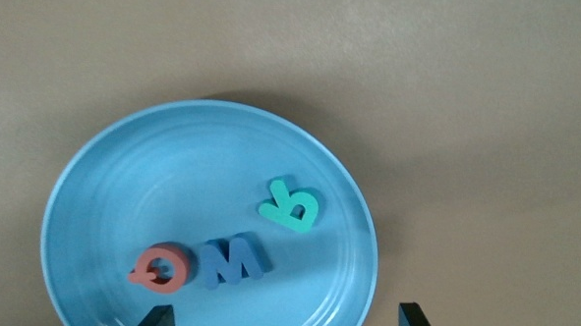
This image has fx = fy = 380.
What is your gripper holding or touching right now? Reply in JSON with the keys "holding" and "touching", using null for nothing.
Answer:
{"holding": null, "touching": null}
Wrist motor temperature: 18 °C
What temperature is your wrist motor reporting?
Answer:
My wrist motor is reporting 18 °C.
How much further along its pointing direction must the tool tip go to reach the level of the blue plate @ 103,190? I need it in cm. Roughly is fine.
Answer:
about 7 cm
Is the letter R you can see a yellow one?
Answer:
No, the letter R is green.
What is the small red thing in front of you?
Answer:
It is a red letter Q.
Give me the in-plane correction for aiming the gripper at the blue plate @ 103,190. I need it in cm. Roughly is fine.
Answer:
left by 12 cm, up by 4 cm
